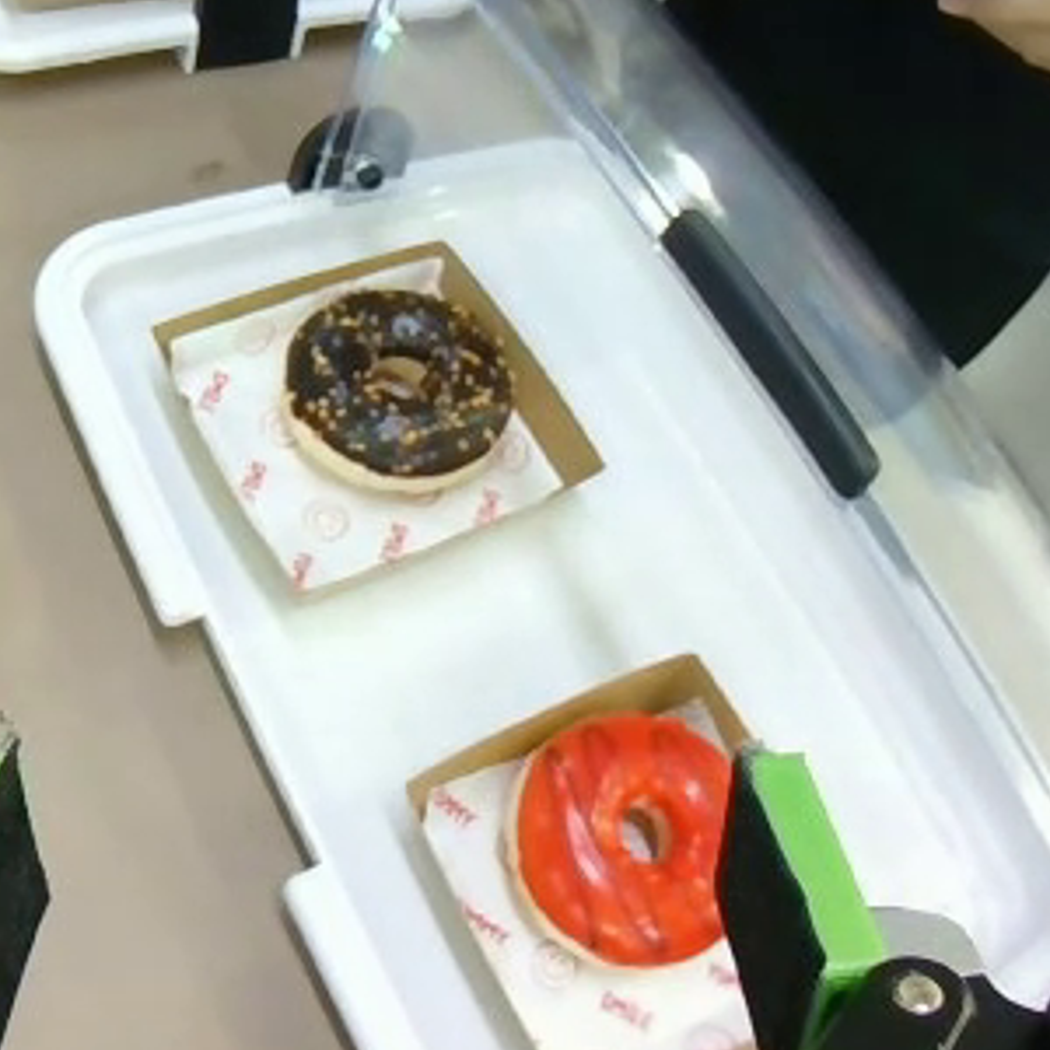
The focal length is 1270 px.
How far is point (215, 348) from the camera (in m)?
0.519
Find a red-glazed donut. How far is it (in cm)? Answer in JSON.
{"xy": [610, 778], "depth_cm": 42.4}
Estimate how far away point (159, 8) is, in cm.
61.2
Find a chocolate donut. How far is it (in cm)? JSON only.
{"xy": [400, 386], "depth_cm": 50.5}
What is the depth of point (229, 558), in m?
0.474
